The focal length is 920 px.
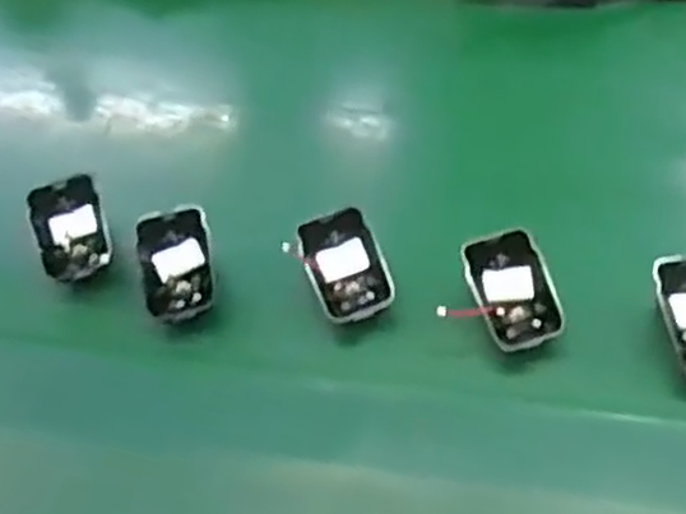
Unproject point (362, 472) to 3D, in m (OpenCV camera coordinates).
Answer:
(0.012, 0.114, 0.506)

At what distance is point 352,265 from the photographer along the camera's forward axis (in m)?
0.566

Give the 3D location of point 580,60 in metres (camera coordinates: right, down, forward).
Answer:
(0.227, -0.188, 0.845)

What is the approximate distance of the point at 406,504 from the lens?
49.6 cm

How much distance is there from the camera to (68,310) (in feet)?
1.990

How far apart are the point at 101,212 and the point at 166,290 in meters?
0.084

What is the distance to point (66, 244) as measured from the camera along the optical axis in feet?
1.980

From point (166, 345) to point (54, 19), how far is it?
21.65 inches

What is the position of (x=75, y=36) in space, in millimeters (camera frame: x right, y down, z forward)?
(-284, -239, 1002)

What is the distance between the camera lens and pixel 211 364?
1.852ft

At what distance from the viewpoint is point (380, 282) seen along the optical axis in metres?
0.550

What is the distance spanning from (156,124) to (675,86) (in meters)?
0.465

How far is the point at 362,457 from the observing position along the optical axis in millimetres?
511

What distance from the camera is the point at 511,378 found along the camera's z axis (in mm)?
529

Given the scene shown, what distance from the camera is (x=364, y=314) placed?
0.549 meters
